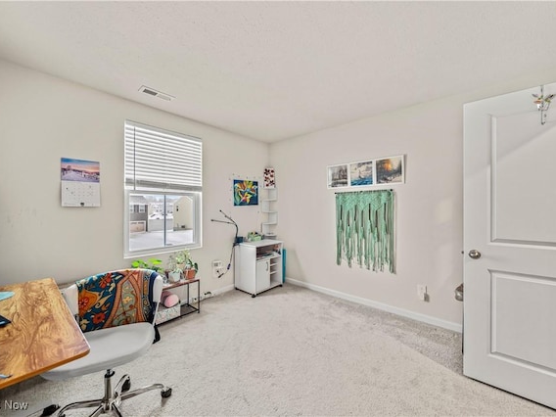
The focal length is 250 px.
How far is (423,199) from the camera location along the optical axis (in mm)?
2637

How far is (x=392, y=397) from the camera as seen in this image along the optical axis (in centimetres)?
161

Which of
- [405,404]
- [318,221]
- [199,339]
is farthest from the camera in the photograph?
[318,221]

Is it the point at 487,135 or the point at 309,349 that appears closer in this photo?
the point at 487,135

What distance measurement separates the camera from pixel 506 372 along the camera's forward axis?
1.62 metres

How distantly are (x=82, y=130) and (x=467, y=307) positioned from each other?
141 inches

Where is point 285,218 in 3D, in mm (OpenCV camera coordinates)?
(132, 169, 4084)

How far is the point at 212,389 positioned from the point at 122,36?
2.46 m

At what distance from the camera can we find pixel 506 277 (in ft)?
5.31

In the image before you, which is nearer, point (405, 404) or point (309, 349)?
point (405, 404)

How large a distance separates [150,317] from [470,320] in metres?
2.31

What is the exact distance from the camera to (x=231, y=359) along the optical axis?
6.70ft

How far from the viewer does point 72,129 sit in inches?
91.8

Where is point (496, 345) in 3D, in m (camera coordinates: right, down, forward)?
(1.52, 0.95, 1.66)

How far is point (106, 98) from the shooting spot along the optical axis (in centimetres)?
252

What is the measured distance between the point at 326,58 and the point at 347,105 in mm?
948

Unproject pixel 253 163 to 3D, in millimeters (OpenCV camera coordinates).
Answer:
(-392, -720, 4022)

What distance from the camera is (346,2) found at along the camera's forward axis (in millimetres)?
1358

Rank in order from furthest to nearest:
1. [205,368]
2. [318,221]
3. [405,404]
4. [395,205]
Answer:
[318,221]
[395,205]
[205,368]
[405,404]

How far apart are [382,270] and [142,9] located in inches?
125

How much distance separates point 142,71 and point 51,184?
126 cm

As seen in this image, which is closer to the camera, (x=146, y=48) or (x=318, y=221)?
(x=146, y=48)

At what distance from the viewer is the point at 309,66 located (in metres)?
1.96
